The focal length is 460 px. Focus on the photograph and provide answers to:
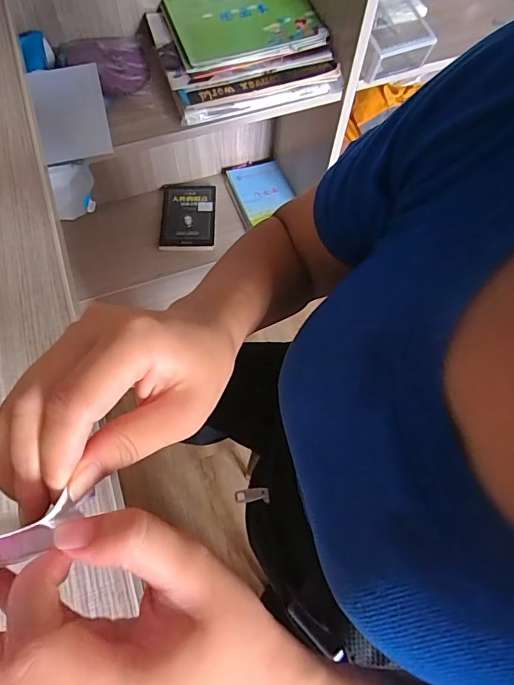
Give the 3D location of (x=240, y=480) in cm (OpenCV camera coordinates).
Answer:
(-1.8, 13.8, 47.1)

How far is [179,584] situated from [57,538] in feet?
0.153

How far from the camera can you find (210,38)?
0.791 metres

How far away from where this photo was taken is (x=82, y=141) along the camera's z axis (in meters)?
0.778

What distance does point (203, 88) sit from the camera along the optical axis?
746 mm

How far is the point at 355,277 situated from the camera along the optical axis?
296 millimetres

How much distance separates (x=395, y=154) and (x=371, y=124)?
928 mm

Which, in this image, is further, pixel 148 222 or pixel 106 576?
pixel 148 222

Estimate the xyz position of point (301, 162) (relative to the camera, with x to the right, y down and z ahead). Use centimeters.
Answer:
(12.0, -48.7, 121.2)

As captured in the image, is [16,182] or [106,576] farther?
[16,182]

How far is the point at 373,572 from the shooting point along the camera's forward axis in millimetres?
240

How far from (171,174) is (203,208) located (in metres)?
0.168

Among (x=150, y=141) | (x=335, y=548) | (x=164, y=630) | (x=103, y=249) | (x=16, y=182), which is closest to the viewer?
(x=164, y=630)

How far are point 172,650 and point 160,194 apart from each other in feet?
3.884

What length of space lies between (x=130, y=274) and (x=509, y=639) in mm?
1032

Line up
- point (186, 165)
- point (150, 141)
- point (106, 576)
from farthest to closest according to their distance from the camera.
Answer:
point (186, 165) → point (150, 141) → point (106, 576)

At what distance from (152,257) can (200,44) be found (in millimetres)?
495

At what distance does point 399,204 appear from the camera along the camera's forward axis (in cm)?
27.9

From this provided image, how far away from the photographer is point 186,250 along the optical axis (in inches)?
44.40

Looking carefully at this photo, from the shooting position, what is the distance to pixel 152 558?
0.546ft

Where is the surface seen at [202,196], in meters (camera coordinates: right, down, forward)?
(-0.150, -0.399, 1.207)

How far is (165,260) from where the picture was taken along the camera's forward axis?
1.115 metres
